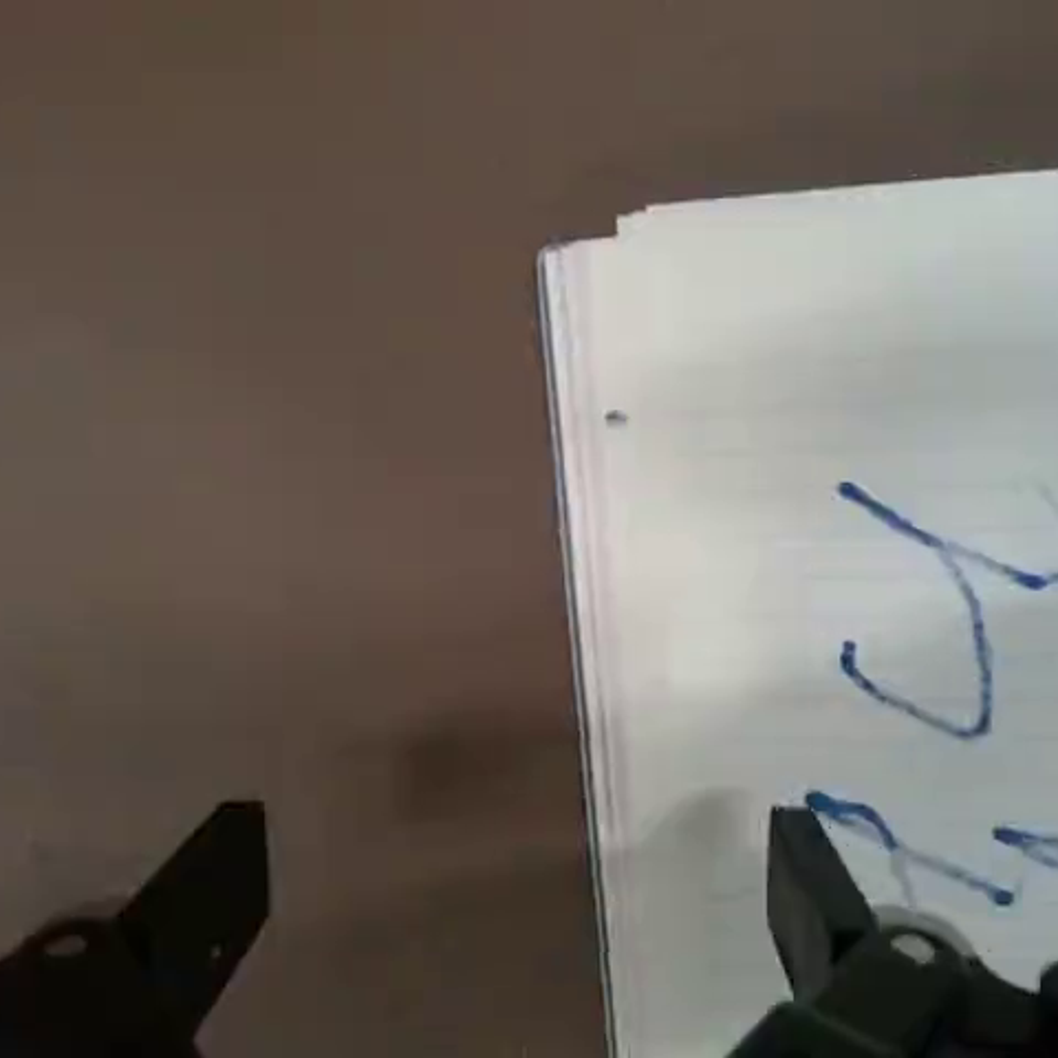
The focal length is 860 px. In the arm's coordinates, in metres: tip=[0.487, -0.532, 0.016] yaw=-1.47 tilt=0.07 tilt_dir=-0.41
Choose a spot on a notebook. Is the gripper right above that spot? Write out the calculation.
Notebook: pixel (913, 450)
Going straight down, the gripper lands at: (525, 785)
Error right in the picture ≈ 0.072 m
Error up in the picture ≈ 0.067 m
Picture right, in the arm's axes = (cos(yaw), sin(yaw)) = (cos(-1.47), sin(-1.47)) = (0.101, -0.995)
Picture up, in the arm's axes = (-sin(yaw), cos(yaw)) = (0.995, 0.101)
Move = error right * picture right + error up * picture up = 0.072 * (0.101, -0.995) + 0.067 * (0.995, 0.101) = (0.074, -0.065) m
Target = tip + move = (0.487, -0.532) + (0.074, -0.065) = (0.561, -0.597) m
Distance to move = sqrt(0.074^2 + (-0.065)^2) = 0.098 m
Lined up (within 0.02 m)? 0.098 >= 0.02, so no
